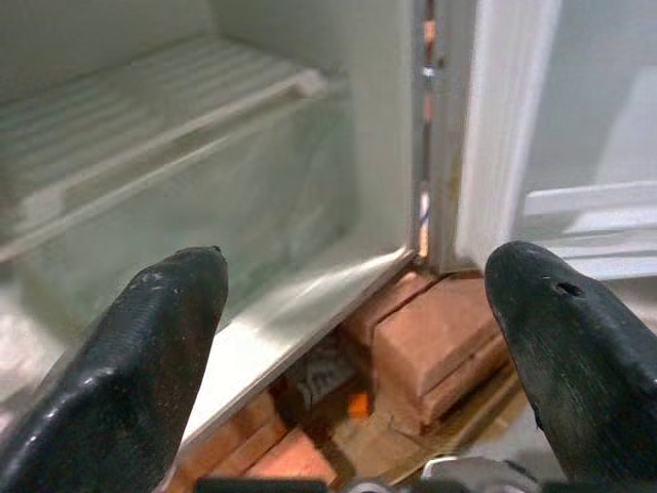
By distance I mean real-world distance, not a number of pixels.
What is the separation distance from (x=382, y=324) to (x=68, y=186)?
1.329ft

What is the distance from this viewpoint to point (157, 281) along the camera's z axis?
74 millimetres

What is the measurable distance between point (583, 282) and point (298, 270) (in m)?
0.50

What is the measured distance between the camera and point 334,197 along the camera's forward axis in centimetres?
56.0

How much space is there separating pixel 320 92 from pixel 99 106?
0.819 feet

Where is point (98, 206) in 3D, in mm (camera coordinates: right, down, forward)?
(-196, -32, 345)

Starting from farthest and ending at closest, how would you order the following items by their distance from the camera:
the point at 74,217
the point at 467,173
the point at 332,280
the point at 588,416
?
the point at 332,280
the point at 467,173
the point at 74,217
the point at 588,416

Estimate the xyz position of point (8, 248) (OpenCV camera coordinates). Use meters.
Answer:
(-0.253, 0.002, 0.321)

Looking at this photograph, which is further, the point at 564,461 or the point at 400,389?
the point at 400,389

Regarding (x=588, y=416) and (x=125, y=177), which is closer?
(x=588, y=416)

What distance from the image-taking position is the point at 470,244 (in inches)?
19.65

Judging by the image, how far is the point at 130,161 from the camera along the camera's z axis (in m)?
0.39

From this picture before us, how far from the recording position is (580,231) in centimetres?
41.1

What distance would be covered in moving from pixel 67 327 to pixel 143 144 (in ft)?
0.60

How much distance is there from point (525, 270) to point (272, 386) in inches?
18.20

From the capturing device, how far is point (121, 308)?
6.8 centimetres

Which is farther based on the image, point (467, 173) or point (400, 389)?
point (400, 389)

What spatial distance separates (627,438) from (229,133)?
1.335 feet

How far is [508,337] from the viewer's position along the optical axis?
0.09 meters

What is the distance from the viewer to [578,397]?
0.07 m

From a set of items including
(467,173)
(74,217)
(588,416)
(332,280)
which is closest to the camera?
(588,416)

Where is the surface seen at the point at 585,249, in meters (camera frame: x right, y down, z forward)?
(0.260, 0.003, 0.425)

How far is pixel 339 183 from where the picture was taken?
55.3cm
